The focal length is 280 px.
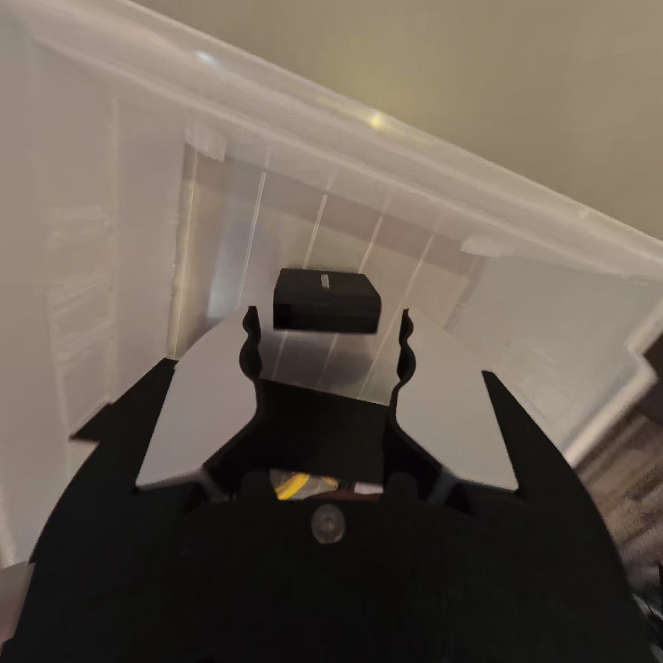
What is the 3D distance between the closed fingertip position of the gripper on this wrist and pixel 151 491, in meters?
0.103

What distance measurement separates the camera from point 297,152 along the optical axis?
3.67 inches

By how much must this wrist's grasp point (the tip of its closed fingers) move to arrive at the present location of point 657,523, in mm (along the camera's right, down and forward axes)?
(1894, 1123, 1471)

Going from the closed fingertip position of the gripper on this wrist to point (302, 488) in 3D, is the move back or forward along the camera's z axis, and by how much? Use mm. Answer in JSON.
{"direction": "forward", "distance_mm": 113}

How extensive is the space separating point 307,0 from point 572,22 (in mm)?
125

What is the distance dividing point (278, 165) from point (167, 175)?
0.058 metres

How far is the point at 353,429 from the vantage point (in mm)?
182

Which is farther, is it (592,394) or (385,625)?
(592,394)

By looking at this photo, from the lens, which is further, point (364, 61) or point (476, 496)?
point (364, 61)

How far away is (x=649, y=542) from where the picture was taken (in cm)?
169.8

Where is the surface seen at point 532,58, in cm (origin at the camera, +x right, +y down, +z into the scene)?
(9.9, -13.5, 13.7)

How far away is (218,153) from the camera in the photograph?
14.2 centimetres

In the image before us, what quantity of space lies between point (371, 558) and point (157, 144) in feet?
0.567

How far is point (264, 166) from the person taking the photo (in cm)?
14.9

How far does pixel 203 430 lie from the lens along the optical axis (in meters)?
0.069

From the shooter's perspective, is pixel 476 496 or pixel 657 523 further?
pixel 657 523

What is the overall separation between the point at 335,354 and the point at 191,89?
0.519 ft

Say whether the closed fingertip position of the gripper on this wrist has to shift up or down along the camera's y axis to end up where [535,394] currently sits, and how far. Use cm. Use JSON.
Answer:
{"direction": "down", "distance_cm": 4.0}

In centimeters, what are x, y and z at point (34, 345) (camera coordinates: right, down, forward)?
(-9.9, 0.5, 9.3)

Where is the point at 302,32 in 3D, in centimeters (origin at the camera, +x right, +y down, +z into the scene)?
(-1.3, -13.6, 12.7)

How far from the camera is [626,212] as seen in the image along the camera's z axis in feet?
0.572

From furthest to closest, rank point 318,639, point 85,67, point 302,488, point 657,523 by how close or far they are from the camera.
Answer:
point 657,523 > point 302,488 > point 85,67 > point 318,639

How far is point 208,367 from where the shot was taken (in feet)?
0.289

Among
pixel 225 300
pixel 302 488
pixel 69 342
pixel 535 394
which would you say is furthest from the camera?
pixel 302 488

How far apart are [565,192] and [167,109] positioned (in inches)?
8.25

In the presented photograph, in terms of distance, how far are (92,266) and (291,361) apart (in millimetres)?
123

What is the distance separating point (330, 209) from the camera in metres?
0.160
